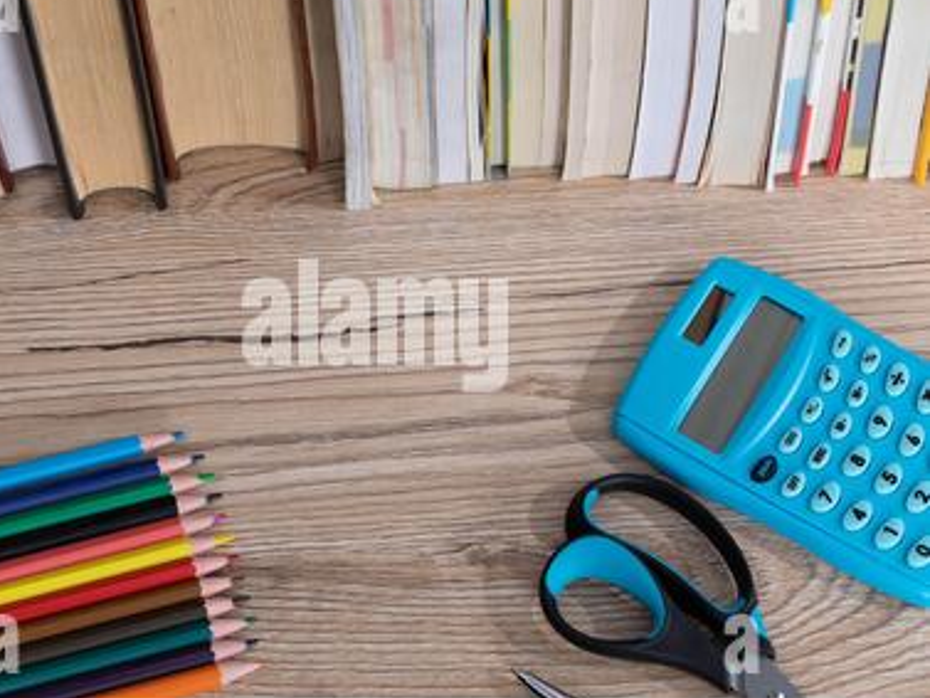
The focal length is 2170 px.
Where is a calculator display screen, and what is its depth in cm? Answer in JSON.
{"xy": [741, 376], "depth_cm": 64.9}
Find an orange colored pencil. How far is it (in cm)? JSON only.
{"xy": [183, 684], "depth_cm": 60.3}
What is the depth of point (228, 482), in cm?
64.7
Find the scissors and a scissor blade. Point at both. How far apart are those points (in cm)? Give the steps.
Scissors: at (667, 595), depth ≈ 61.2 cm
Scissor blade: at (765, 684), depth ≈ 60.0 cm
Difference in the image plane ≈ 3.5 cm
Depth difference = 61.2 − 60.0 = 1.2 cm
Total distance = √(difference in the image plane² + depth difference²) = √(3.5² + 1.2²) = 3.7 cm
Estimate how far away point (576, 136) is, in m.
0.70
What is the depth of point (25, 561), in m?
0.62
